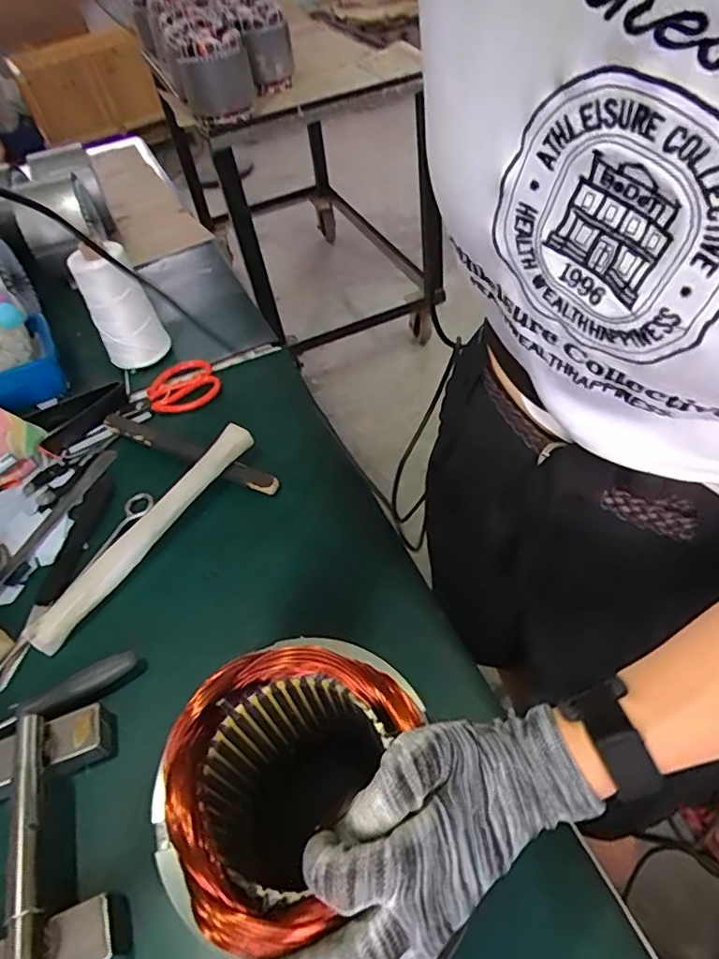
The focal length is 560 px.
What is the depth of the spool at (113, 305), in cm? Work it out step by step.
Opposite edges: (80, 244), (143, 369)
Physical size: about 19.8 cm
Size in the image = sqrt((143 - 80)^2 + (369 - 244)^2) = 140 px
Depth = focal length * physical size / size in the image = 560 * 19.8 / 140 = 79.2 cm
